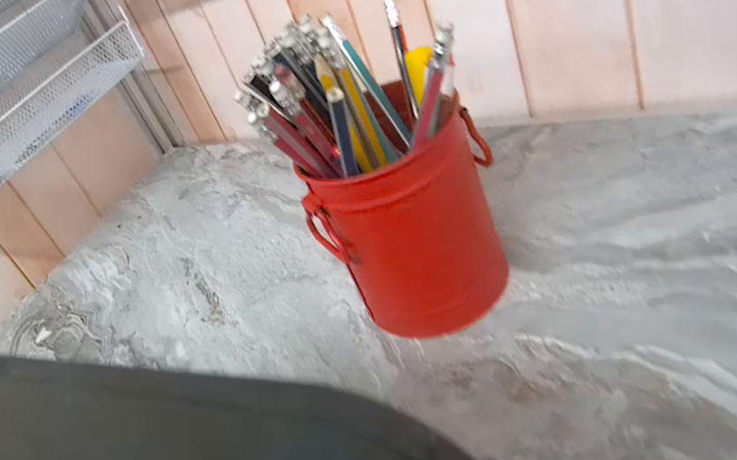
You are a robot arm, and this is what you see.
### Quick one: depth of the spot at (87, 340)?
About 0.523 metres.

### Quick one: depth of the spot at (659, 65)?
About 0.489 metres.

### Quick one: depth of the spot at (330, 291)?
About 0.453 metres.

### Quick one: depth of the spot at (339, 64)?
About 0.294 metres.

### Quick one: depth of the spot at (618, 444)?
About 0.302 metres.

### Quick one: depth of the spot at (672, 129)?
About 0.448 metres.

